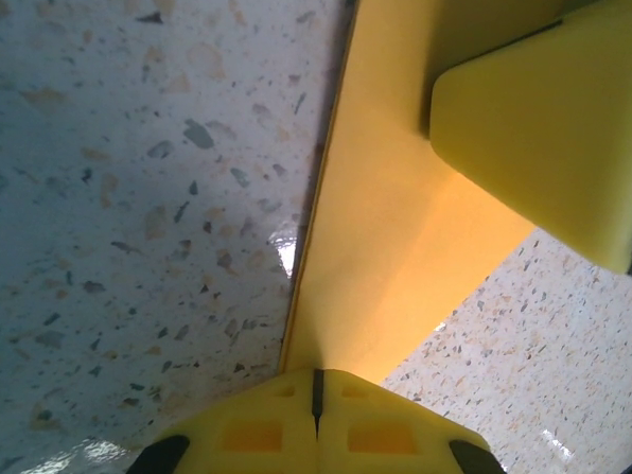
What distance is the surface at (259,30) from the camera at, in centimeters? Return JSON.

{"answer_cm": 6}

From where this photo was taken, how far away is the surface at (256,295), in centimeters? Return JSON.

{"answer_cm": 8}

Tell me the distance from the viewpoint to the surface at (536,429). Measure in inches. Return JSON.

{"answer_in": 7}

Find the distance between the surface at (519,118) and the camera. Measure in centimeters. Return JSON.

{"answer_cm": 6}

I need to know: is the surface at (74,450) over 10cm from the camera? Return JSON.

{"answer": false}

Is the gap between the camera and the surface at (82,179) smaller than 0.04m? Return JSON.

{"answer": false}

